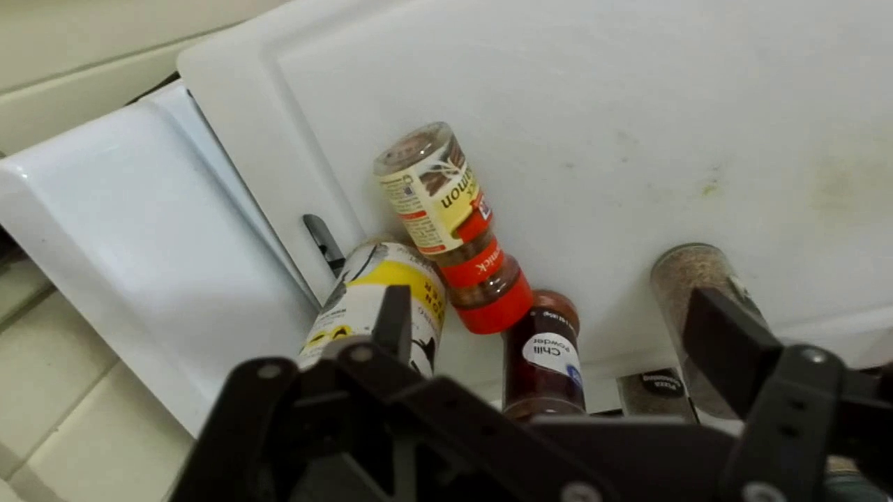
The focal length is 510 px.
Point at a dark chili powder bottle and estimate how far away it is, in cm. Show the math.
Position in the image: (541, 360)
Opposite edges: (504, 357), (576, 352)
Span in the image = sqrt((576 - 504)**2 + (357 - 352)**2) = 72 px
Real span ~ 3.9 cm
Depth = focal length * real span / span in the image = 510 * 3.9 / 72 = 27.6 cm
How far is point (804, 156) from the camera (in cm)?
25.5
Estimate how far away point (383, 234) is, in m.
0.306
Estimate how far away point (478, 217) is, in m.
0.249
